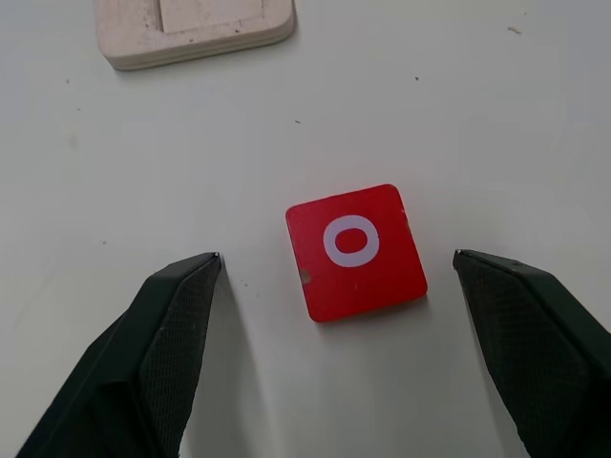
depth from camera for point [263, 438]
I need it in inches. 3.9 in.
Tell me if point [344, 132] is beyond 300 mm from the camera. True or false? False.
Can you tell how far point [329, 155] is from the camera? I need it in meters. 0.113 m.
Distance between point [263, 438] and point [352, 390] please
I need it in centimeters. 2.7 cm.
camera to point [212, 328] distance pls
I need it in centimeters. 10.4 cm.
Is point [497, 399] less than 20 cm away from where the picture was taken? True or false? True.
